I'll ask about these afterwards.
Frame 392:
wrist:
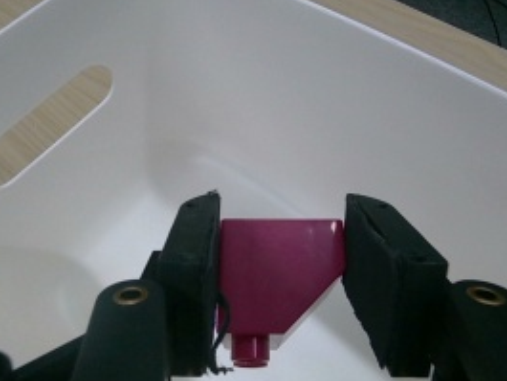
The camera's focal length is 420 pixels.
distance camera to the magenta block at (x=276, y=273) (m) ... 0.10
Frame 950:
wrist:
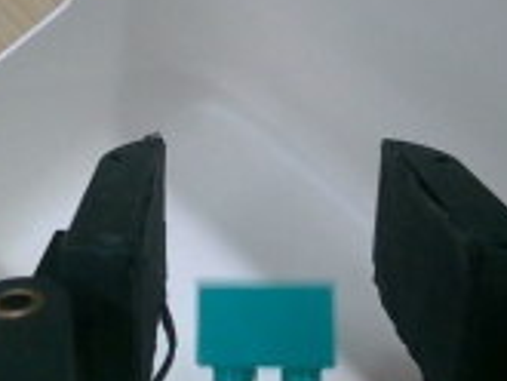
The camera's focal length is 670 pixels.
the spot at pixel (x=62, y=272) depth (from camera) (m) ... 0.07
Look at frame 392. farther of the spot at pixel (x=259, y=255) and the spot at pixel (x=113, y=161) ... spot at pixel (x=113, y=161)
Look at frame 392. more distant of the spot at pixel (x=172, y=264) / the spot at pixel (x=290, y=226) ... spot at pixel (x=290, y=226)
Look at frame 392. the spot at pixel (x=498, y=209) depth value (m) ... 0.17
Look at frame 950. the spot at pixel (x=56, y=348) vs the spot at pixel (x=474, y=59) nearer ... spot at pixel (x=56, y=348)
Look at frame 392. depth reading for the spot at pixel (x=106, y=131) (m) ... 0.23
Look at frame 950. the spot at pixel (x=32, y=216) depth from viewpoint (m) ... 0.26
